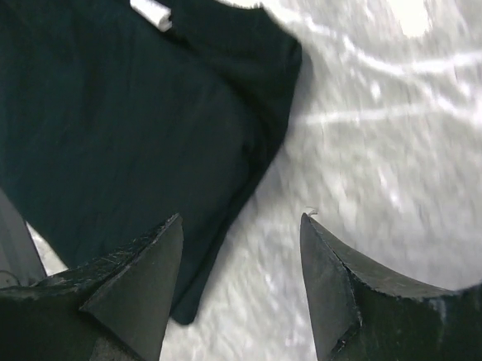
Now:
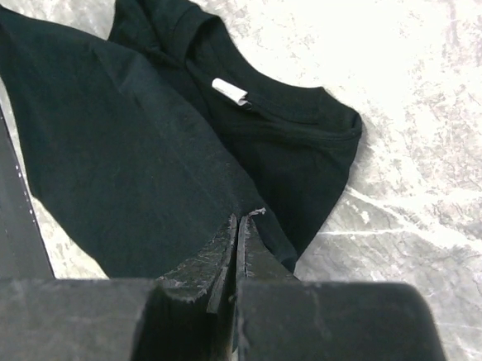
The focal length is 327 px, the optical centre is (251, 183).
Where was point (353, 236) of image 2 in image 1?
[357, 122]
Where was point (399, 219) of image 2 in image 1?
[424, 89]
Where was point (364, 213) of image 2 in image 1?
[374, 85]
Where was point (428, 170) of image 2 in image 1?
[478, 10]
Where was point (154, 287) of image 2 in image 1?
on the gripper
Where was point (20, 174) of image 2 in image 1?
out of view
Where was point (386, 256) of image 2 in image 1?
[401, 148]
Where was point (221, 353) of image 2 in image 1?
on the gripper
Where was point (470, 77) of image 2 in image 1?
out of view
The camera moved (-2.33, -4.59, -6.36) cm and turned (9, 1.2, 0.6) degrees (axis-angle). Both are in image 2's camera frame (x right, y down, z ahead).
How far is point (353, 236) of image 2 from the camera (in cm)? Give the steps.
Same point in image 1: (357, 122)
Lens distortion: small
Corrected for the turn = (357, 122) rotated by (-9, -1.2, -0.6) degrees = (347, 173)
Disparity in y = 173 - 236 = -63 px
Pixels from centre = 173 - 183 = -10 px
Depth = (focal length * move down - pixels from centre * move ahead) / disparity = (327 * (-4.59) - (-10) * (-6.36)) / (-63) = (-1500.93 - 63.6) / (-63) = -1564.53 / (-63) = 24.8 cm
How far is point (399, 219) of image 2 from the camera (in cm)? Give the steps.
Same point in image 1: (424, 89)
Lens distortion: small
Corrected for the turn = (424, 89) rotated by (-9, -1.2, -0.6) degrees = (409, 142)
Disparity in y = 142 - 219 = -77 px
Pixels from centre = 142 - 183 = -41 px
Depth = (focal length * move down - pixels from centre * move ahead) / disparity = (327 * (-4.59) - (-41) * (-6.36)) / (-77) = (-1500.93 - 260.76) / (-77) = -1761.69 / (-77) = 22.9 cm
